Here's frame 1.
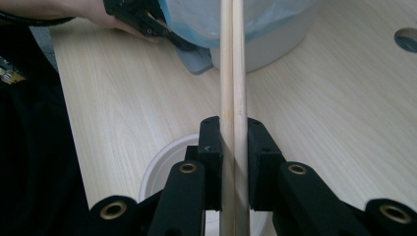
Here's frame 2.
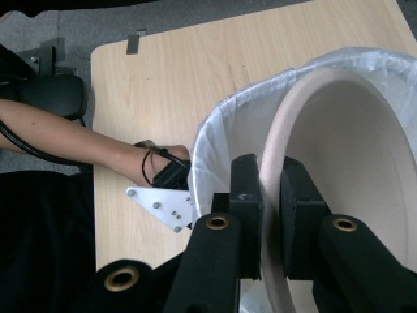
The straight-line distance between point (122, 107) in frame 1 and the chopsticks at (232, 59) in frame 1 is 258 mm.
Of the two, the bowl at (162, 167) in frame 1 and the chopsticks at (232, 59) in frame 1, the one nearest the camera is the chopsticks.
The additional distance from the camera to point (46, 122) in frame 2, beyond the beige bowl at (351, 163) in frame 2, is 236 mm.
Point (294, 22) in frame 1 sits 270 mm from the camera.
